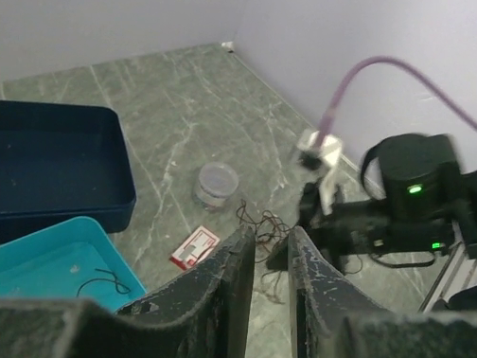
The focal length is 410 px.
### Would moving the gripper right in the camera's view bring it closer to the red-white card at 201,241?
no

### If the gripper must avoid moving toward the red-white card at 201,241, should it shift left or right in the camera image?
right

